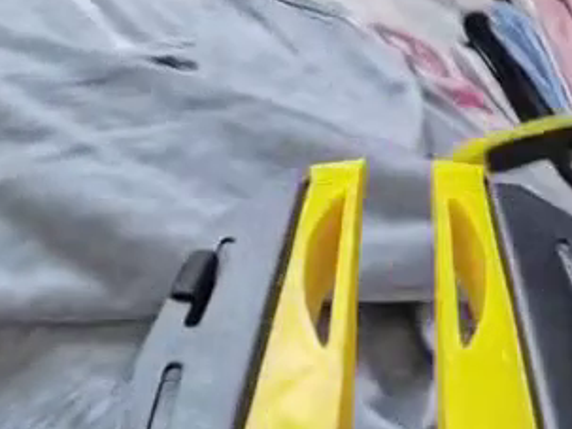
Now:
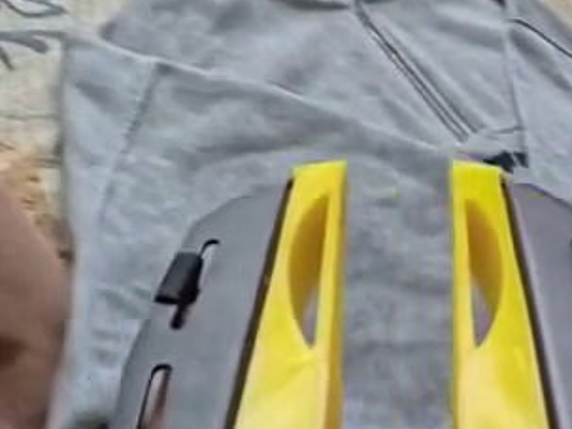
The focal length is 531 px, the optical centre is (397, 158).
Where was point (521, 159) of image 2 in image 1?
[190, 65]
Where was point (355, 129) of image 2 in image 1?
[13, 35]
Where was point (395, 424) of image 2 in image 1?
out of view
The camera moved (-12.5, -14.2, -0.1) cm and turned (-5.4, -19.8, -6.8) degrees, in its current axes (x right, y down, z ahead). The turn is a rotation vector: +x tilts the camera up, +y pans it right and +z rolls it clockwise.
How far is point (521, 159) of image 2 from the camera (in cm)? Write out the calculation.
Same point in image 1: (190, 65)
Lens distortion: too large to triangulate
Depth ≈ 48.5 cm
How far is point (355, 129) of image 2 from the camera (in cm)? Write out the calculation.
Same point in image 1: (13, 35)
Lens distortion: too large to triangulate
Depth ≈ 43.2 cm
